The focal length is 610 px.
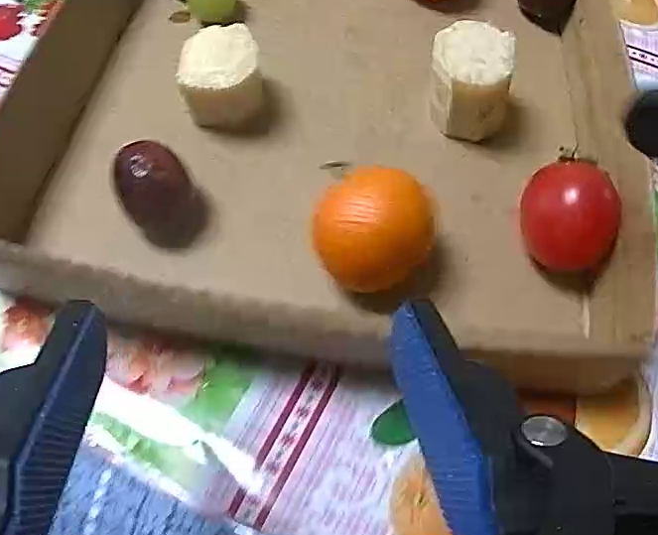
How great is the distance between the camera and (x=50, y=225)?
0.20m

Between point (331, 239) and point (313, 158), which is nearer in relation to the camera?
point (331, 239)

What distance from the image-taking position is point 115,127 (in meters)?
0.22

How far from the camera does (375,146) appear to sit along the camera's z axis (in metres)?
0.21

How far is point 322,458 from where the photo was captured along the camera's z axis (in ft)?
0.53

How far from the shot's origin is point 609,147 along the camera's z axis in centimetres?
19.2

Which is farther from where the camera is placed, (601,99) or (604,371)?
(601,99)

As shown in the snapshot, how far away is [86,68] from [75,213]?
65mm

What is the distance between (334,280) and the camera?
0.19m

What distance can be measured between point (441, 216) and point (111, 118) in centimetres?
12.8

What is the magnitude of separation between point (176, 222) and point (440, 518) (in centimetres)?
12.4

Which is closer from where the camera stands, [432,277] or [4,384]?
[4,384]

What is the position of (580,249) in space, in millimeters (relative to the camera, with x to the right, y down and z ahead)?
(74, -3, 170)

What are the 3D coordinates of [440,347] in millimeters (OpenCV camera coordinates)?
(20, 15, 107)

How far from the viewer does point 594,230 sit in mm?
168

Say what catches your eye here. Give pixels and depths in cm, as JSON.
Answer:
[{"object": "shallow cardboard tray", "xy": [0, 138], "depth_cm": 17.9}, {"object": "tomato", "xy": [570, 214], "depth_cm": 16.8}]

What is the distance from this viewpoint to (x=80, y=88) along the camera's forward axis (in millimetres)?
219

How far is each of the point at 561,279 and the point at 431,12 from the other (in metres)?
0.13
